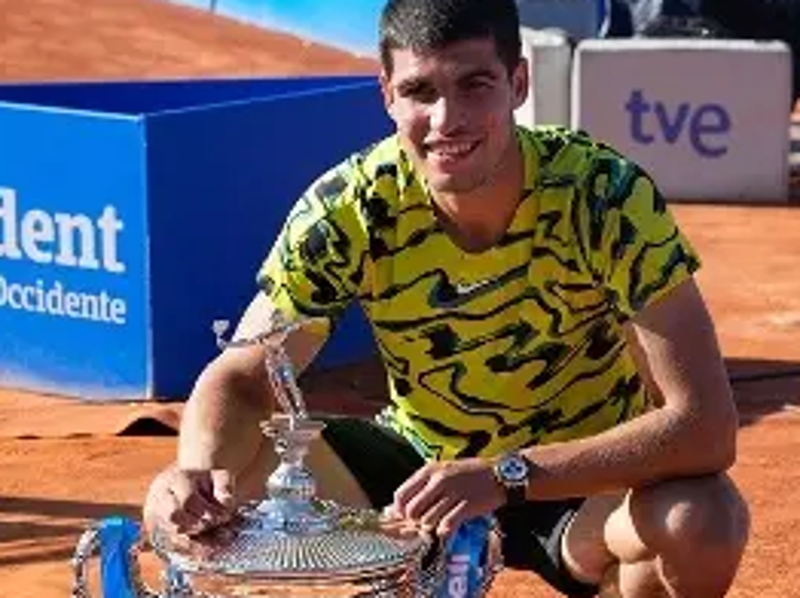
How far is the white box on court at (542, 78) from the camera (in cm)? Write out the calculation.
Edge pixels: (549, 29), (543, 126)
Real span ≈ 37.9 cm
Span in pixels = √((549 - 543)² + (126 - 29)²) = 97 px
Focal length ≈ 3080 px
Depth = focal length · real span / span in pixels = 3080 · 37.9 / 97 = 1203.4 cm
